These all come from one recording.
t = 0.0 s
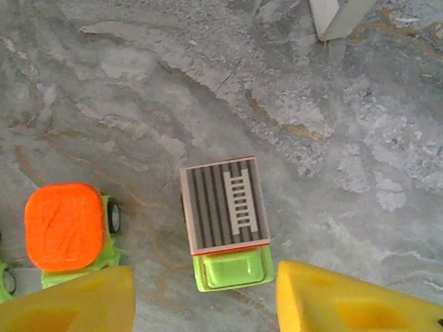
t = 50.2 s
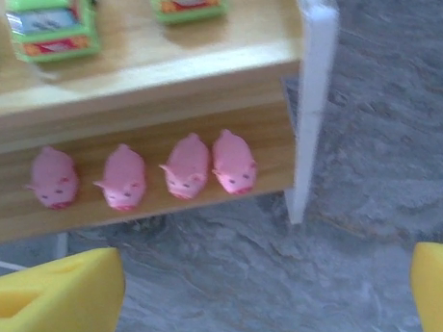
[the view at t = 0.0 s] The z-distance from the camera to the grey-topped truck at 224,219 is 123 mm.
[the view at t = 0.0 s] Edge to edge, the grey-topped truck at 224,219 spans 26 mm.
